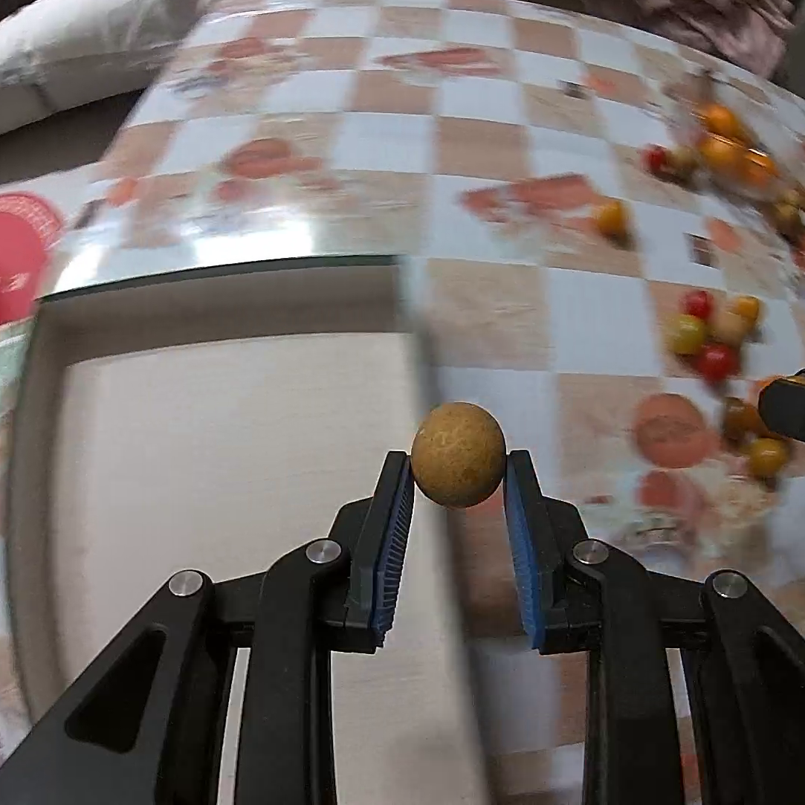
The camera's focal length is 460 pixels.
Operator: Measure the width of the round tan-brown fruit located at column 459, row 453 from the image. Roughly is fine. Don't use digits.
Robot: Twenty-four millimetres.
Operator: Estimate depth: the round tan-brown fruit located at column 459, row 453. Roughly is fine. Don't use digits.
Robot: One hundred eleven millimetres.
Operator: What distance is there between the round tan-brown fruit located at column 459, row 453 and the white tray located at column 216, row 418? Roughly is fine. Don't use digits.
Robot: One hundred forty-two millimetres.
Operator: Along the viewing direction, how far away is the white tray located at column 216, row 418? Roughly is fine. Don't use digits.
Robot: One hundred ninety-four millimetres.
